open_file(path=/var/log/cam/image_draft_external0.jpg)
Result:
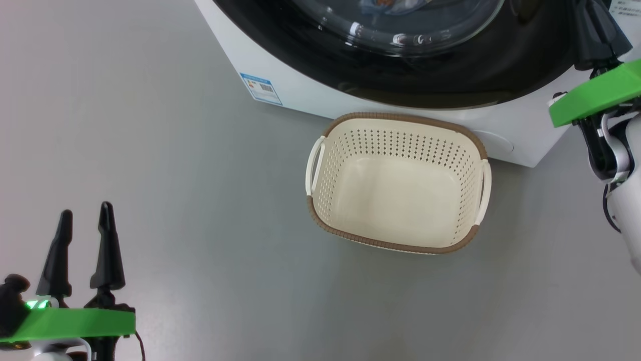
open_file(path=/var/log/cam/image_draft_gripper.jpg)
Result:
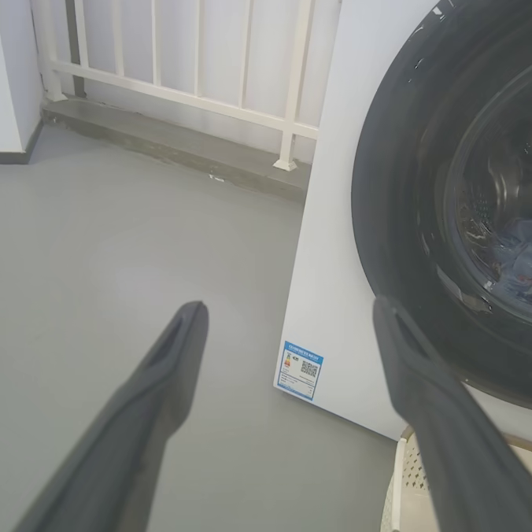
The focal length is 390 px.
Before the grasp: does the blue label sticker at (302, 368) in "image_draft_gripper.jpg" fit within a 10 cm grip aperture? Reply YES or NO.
YES

